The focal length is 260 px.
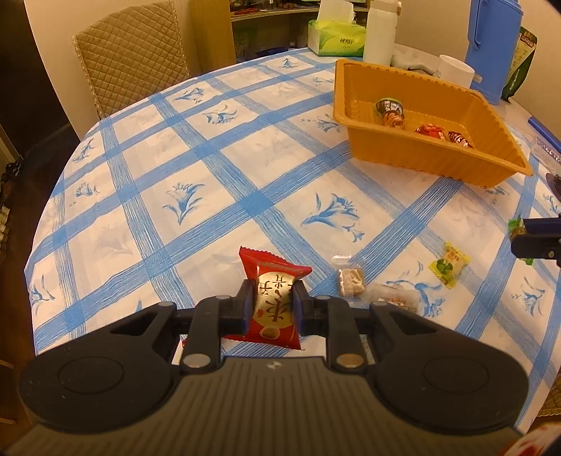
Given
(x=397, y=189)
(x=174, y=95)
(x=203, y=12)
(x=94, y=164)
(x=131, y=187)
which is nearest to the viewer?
(x=397, y=189)

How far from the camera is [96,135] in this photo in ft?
1.261

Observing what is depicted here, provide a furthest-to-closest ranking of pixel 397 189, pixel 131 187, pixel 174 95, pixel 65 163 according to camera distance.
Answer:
pixel 65 163
pixel 174 95
pixel 131 187
pixel 397 189

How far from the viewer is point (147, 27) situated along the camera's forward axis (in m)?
0.731

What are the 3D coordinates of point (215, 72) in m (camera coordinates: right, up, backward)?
(-0.127, 0.322, -0.490)

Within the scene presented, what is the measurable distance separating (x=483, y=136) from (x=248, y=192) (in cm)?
37.8

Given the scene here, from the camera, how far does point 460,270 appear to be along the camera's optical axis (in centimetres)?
20.1

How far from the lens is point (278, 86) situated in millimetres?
430

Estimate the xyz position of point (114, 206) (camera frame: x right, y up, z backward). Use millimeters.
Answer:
(-194, 19, -276)

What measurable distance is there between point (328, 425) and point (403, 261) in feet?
0.694

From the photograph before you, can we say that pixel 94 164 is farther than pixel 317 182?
Yes

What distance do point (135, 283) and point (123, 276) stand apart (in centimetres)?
1.8

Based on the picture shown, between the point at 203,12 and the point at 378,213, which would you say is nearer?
the point at 378,213

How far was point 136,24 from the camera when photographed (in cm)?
69.4

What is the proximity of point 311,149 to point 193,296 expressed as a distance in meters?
0.219

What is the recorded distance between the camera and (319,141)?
324mm

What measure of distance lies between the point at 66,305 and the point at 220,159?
25.2 cm

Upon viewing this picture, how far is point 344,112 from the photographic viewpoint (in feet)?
0.824

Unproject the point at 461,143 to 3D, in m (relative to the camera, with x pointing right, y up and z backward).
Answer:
(0.280, 0.117, -0.304)

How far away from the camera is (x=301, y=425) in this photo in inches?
1.55

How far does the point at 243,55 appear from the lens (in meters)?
1.158

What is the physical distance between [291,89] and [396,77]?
18.3 centimetres

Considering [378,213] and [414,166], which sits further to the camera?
[414,166]
